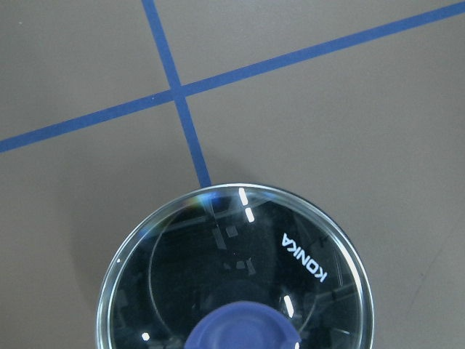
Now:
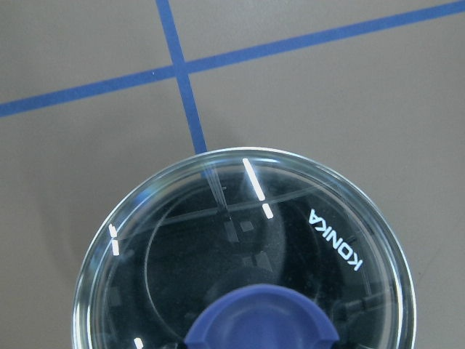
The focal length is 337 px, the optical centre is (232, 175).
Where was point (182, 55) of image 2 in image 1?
[178, 80]
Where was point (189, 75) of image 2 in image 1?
[186, 98]
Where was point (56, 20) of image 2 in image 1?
[63, 57]
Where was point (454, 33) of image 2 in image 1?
[439, 39]
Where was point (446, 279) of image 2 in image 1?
[449, 279]
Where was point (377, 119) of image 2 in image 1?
[368, 127]
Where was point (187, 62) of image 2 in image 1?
[184, 85]
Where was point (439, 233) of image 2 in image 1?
[439, 234]
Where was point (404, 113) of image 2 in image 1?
[394, 119]
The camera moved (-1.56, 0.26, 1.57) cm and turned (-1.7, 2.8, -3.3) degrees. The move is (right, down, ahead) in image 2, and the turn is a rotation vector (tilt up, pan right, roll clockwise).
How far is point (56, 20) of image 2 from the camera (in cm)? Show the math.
Match in image 1: (63, 57)
Lens distortion: small
Corrected for the turn = (63, 57) rotated by (1.7, -2.8, 3.3) degrees = (47, 32)
Parallax in y = 32 - 20 = 12 px
Pixels from centre = 32 - 175 = -143 px
Depth = (focal length * move down - pixels from centre * move ahead) / parallax = (337 * 0.26 - (-143) * 1.57) / 12 = (87.62 - (-224.51)) / 12 = 312.13 / 12 = 26.0 cm
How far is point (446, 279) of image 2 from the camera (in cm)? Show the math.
Match in image 1: (449, 279)
Lens distortion: small
Corrected for the turn = (449, 279) rotated by (1.7, -2.8, 3.3) degrees = (419, 277)
Parallax in x = 419 - 446 = -27 px
Pixels from centre = 419 - 232 = 187 px
Depth = (focal length * move right - pixels from centre * move ahead) / parallax = (337 * (-1.56) - 187 * 1.57) / (-27) = (-525.72 - 293.59) / (-27) = -819.31 / (-27) = 30.3 cm
